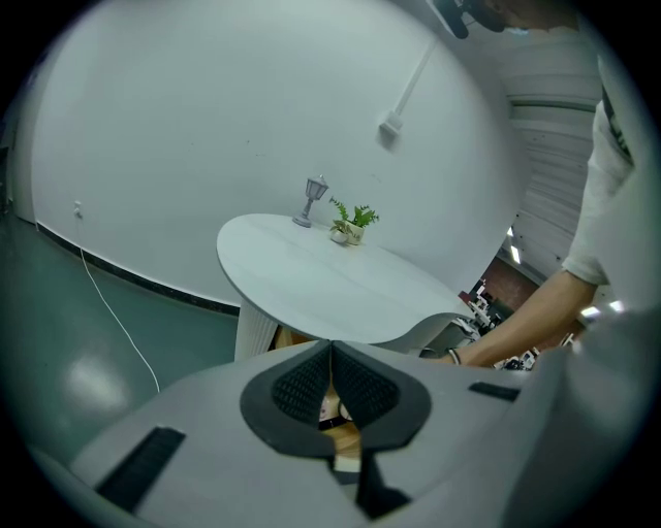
- small lamp position in the image: (313, 196)
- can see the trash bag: No
- the plant located at (356, 221) distance from viewpoint: 64.7 centimetres
- the surface at (263, 321) / the surface at (312, 175) distance: 61.1 centimetres
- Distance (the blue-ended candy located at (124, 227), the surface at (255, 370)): Blue-ended candy not found
